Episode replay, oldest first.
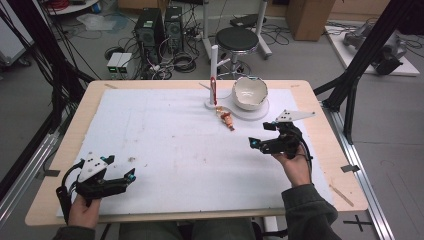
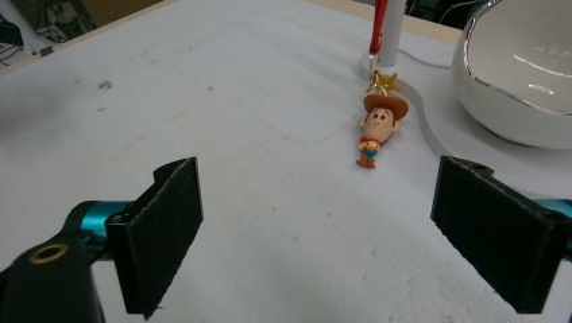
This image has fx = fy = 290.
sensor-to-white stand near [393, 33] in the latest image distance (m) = 0.298
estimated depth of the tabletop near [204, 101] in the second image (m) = 0.342
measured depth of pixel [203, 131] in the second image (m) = 0.307
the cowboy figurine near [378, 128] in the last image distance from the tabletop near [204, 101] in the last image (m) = 0.200
